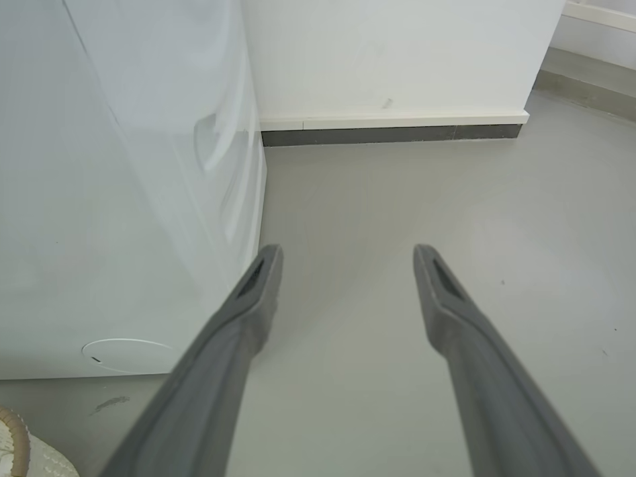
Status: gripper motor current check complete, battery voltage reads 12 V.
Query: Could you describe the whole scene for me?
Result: Two grey gripper fingers reach out over a smooth grey floor. A glossy white appliance-like panel stands on the left, and a white wall with a dark strip along its base is behind. Part of a cream-coloured item with a tan edge shows in the bottom left corner.
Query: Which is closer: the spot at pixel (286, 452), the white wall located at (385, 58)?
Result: Going with the spot at pixel (286, 452).
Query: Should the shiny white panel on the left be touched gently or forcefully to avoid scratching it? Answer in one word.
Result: Gently
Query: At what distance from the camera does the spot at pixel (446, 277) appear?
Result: The spot at pixel (446, 277) sits about 94 mm away.
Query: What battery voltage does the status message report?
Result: 12 V
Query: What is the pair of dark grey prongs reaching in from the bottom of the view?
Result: They look like the two fingers of the gripper.
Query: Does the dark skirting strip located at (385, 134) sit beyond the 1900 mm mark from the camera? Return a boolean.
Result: false
